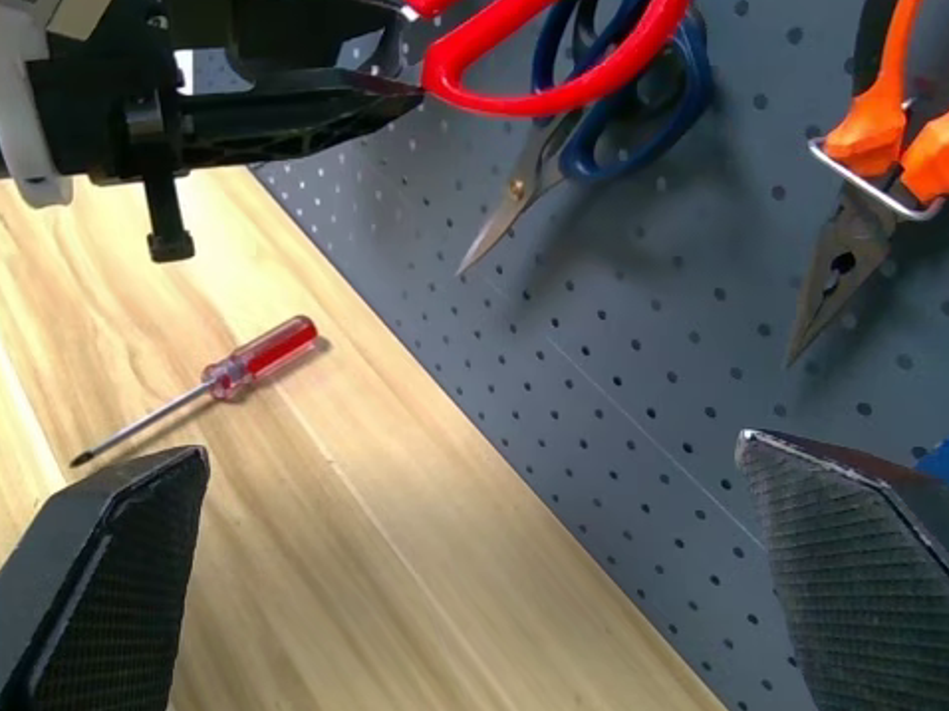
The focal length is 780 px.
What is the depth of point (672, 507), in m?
0.408
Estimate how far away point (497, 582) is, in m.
0.437
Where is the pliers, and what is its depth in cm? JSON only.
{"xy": [888, 185], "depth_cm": 24.3}
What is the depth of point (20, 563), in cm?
6.9
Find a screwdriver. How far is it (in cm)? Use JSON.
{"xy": [271, 350], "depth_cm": 51.6}
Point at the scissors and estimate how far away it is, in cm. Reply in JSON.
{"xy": [558, 155], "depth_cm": 32.3}
